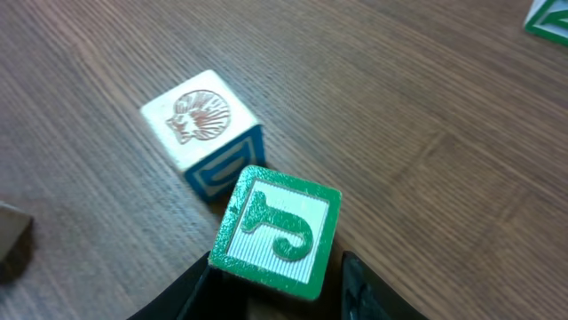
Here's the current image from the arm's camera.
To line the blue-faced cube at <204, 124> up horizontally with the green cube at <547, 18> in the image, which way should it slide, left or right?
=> Right
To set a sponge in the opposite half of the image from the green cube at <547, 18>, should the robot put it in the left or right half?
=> Left
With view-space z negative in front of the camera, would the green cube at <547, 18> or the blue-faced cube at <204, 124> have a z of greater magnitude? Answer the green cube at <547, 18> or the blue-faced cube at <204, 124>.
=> The green cube
